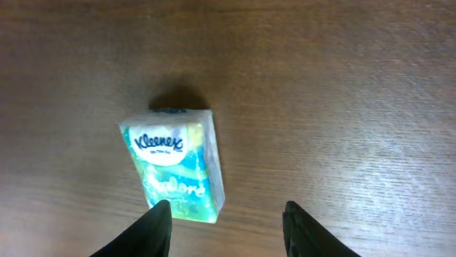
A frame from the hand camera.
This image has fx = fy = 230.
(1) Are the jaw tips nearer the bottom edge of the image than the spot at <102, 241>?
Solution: no
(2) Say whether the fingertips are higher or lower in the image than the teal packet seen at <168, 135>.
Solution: lower
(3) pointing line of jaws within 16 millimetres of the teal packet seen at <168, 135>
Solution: no
